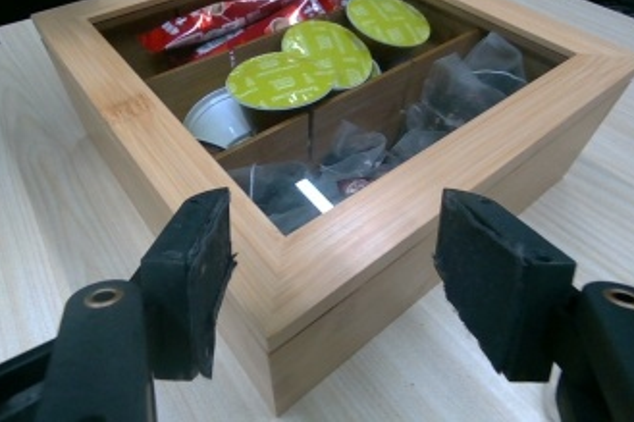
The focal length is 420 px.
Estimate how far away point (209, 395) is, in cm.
18.2
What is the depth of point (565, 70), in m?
0.20
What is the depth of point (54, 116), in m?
0.31
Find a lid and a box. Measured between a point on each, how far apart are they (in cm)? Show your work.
Lid: at (384, 18), depth ≈ 25.3 cm
Box: at (328, 280), depth ≈ 12.3 cm
Difference in the image plane ≈ 13.8 cm
Depth difference = 25.3 - 12.3 = 13.0 cm
Straight-line distance = √(difference in the image plane² + depth difference²) = √(13.8² + 13.0²) = 19.0 cm
